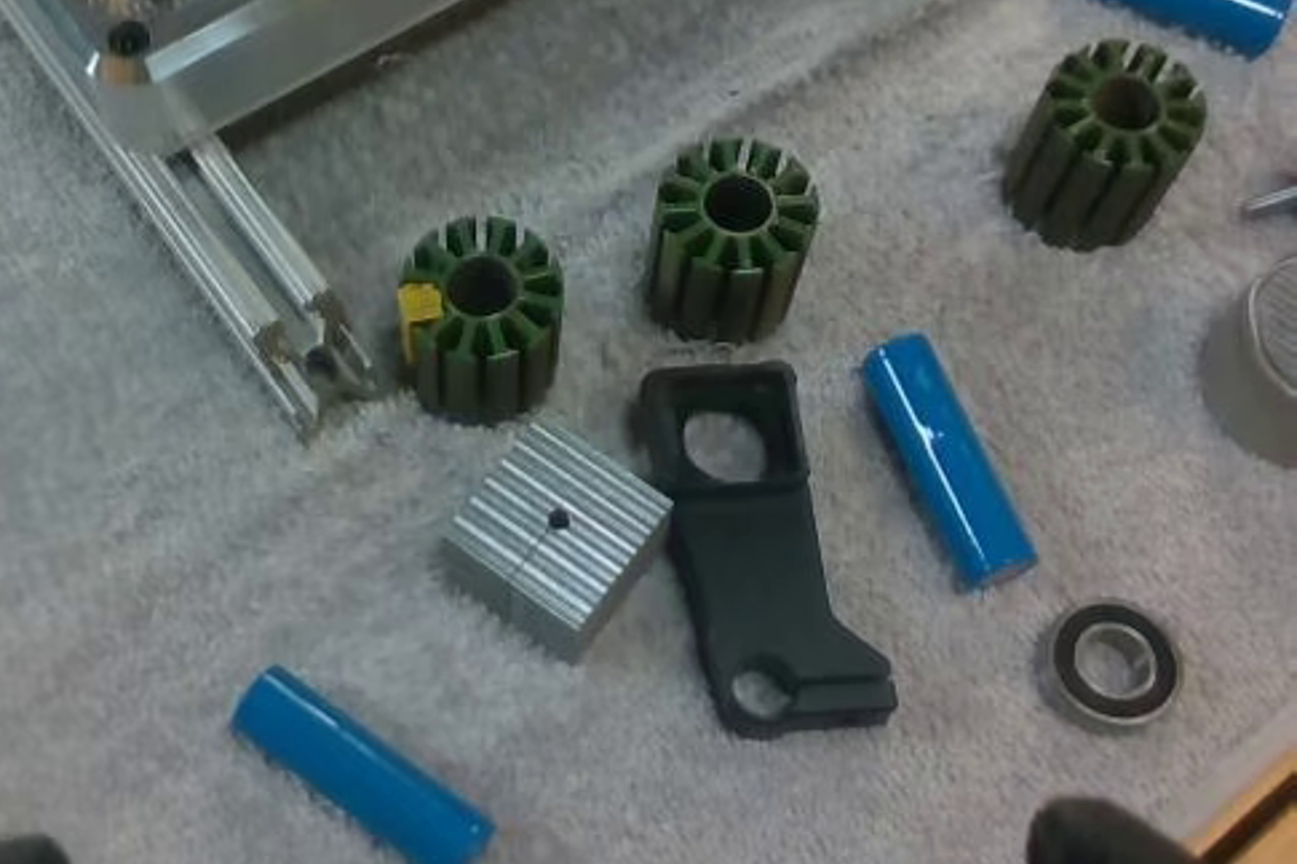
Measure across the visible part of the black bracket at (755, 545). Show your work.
Physical span: about 9.3 cm
Edge pixels: (696, 367), (816, 728)
Span in pixels = sqrt((816 - 696)^2 + (728 - 367)^2) = 380 px
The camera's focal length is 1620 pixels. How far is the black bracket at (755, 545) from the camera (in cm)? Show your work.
Depth = focal length * physical span / span in pixels = 1620 * 9.3 / 380 = 39.6 cm
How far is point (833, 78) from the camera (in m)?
0.47
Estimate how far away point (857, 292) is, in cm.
43.6
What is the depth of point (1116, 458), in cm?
41.5
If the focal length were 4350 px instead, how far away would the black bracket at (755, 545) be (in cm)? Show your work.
Depth = focal length * physical span / span in pixels = 4350 * 9.3 / 380 = 106.5 cm
